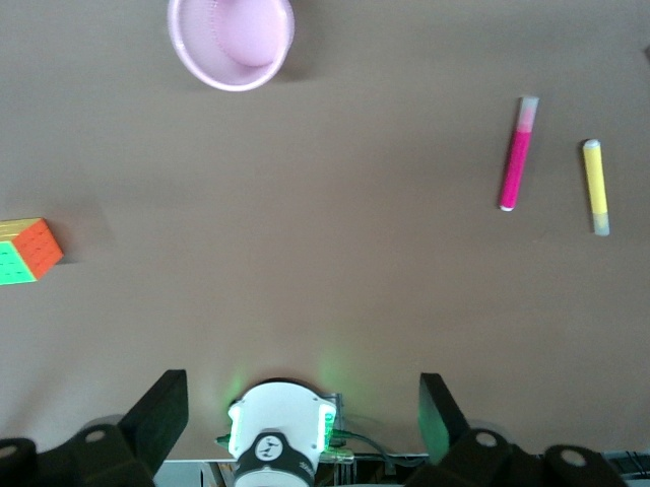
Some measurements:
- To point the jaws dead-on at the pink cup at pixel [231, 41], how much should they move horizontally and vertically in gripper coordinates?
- Go 8.5 cm left and 24.4 cm up.
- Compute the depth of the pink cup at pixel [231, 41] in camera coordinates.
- 38.1 cm from the camera.
